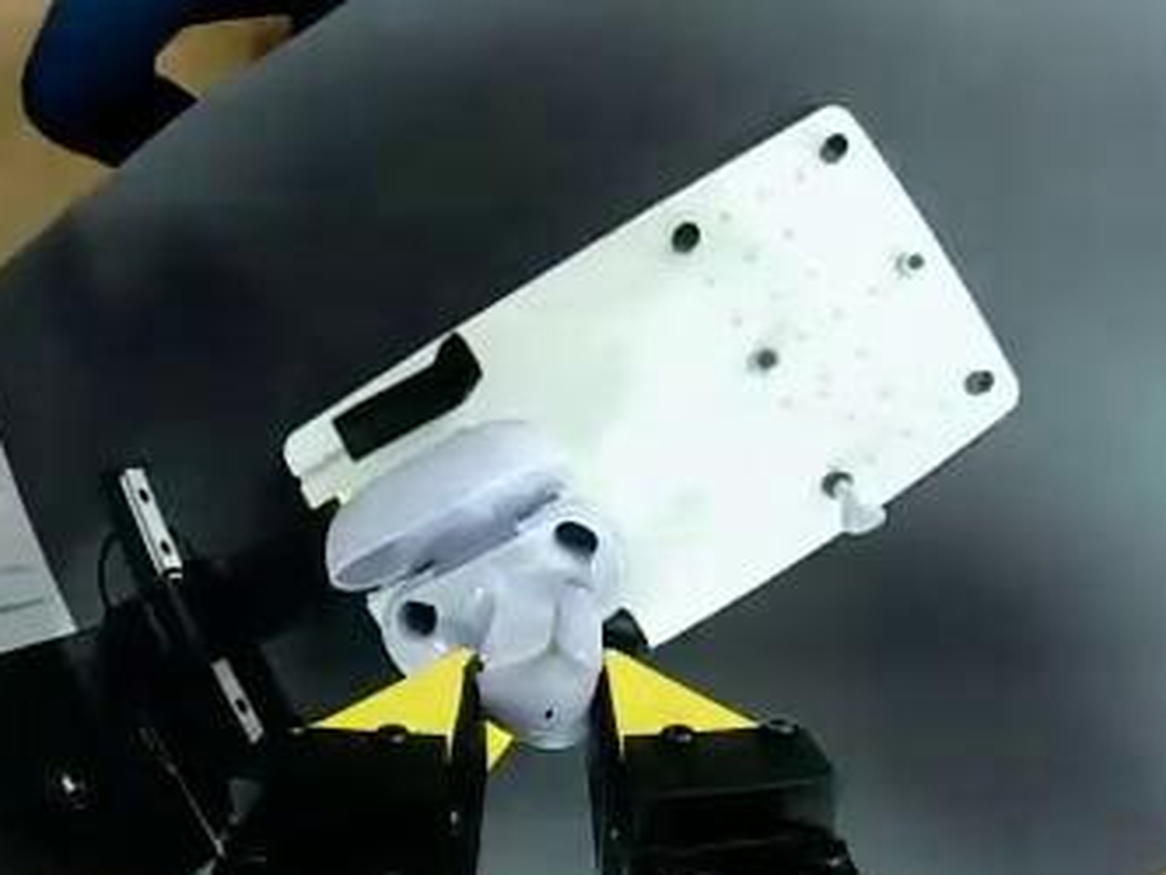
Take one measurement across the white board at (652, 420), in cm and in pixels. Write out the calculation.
Actual size ≈ 15.9 cm
Opposite edges: (560, 266), (755, 591)
Apparent size = √((755 - 560)² + (591 - 266)²) = 379 px
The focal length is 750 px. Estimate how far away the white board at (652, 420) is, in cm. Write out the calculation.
Distance = focal length · actual size / apparent size = 750 · 15.9 / 379 = 31.5 cm
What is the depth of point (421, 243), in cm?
32.3
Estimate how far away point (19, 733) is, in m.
0.113
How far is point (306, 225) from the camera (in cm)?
32.9
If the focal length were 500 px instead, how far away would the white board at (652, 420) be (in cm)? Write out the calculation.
Distance = focal length · actual size / apparent size = 500 · 15.9 / 379 = 21.0 cm
